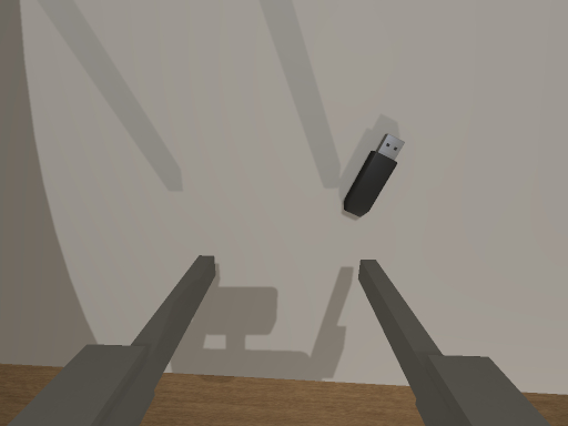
Input: Depth to the plug seen at (373, 176), please. (Unit: centimetres) Return JSON.
Output: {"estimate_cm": 15.0}
Input: Could you estimate how far point (2, 353) is from the camera in centimetres? Return JSON.
Output: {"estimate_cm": 20.6}
Input: Depth estimate for point (163, 281), please. (Unit: centimetres) Return JSON.
Output: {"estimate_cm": 18.3}
